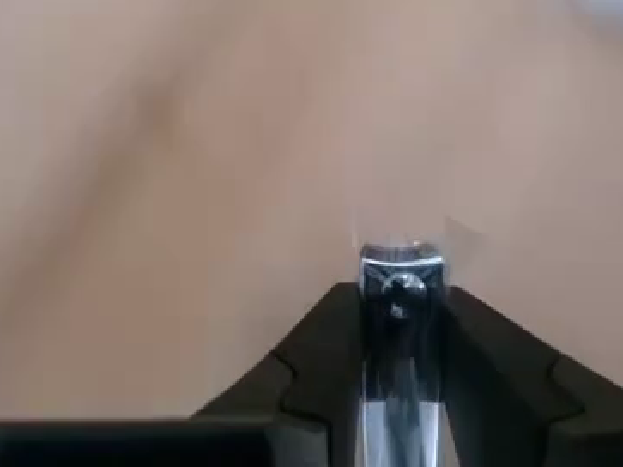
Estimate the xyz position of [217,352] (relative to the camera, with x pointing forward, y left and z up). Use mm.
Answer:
(130, 21, -27)

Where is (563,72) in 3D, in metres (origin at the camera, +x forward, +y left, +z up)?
(0.134, -0.063, 0.040)

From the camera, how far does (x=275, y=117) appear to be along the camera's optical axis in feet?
0.449

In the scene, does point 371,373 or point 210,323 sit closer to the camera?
point 371,373

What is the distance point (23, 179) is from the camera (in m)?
0.138

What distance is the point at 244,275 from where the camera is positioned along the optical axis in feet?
0.434

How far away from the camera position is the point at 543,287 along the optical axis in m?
0.128

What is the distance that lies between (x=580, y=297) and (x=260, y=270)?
0.249 feet

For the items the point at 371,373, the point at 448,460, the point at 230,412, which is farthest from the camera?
the point at 448,460

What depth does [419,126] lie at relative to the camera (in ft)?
0.442

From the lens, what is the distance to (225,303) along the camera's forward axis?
0.132 m

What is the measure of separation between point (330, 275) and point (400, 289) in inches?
1.52

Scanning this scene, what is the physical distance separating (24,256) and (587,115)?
0.140 m

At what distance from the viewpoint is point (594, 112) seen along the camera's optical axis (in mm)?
133

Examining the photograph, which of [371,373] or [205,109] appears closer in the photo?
[371,373]

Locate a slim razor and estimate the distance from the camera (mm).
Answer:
(400, 421), 97 mm

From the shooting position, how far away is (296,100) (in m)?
0.137
